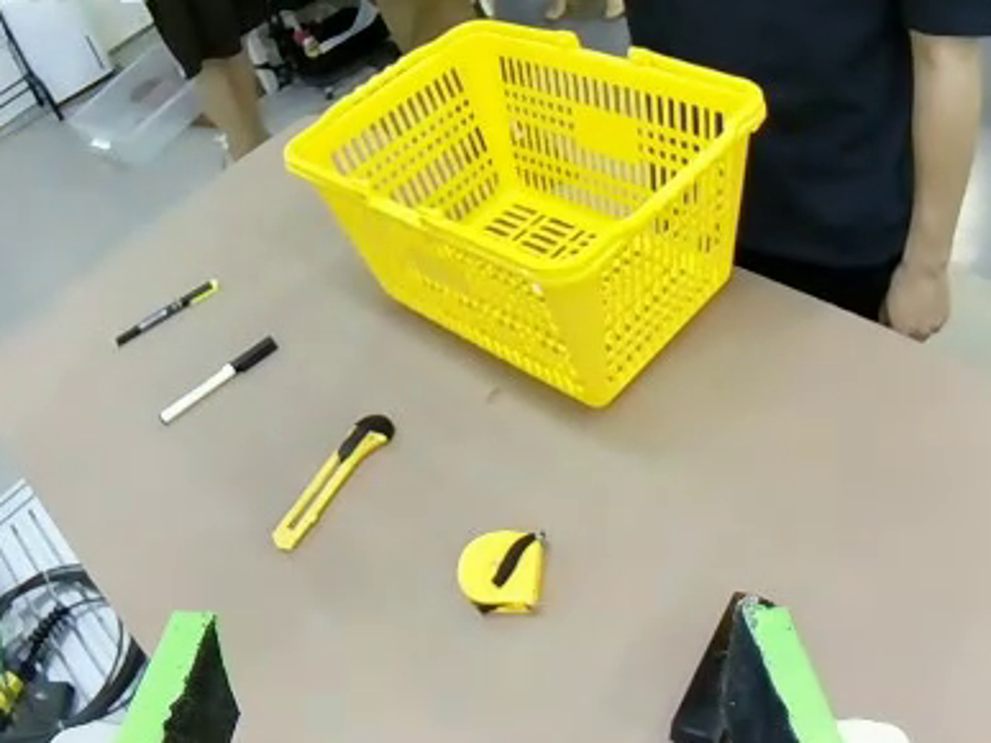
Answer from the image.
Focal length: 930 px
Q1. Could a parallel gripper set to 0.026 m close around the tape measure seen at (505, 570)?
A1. Nope.

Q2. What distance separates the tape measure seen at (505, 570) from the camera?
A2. The camera is 64.1 cm from the tape measure seen at (505, 570).

